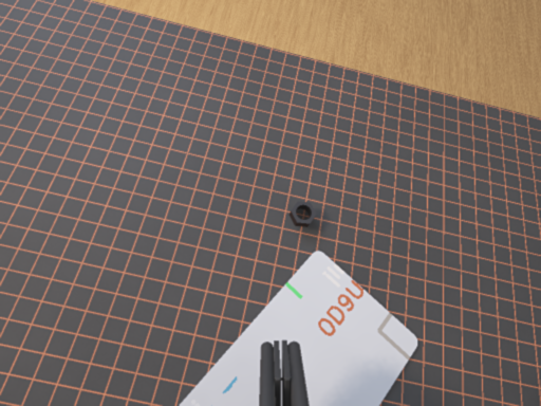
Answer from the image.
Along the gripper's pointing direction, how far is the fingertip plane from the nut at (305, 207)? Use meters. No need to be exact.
0.05 meters
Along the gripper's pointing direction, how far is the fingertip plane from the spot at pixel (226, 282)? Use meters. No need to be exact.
0.03 meters
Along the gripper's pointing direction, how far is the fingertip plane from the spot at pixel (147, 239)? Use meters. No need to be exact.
0.04 meters
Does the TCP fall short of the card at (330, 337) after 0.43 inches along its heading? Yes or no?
yes
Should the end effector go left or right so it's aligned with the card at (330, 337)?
right
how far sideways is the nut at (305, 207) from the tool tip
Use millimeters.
13 millimeters to the right
